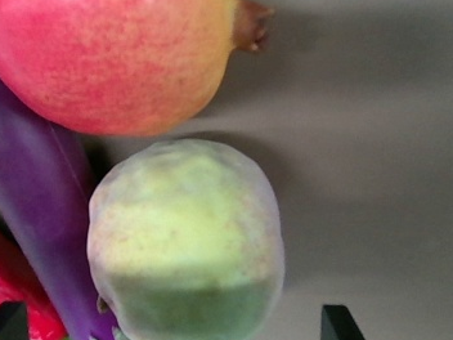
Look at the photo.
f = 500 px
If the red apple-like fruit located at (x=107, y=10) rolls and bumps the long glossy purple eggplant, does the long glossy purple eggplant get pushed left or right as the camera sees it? Left
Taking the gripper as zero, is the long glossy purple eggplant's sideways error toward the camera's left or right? Left
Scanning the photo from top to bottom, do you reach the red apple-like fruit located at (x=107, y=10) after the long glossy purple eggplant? No
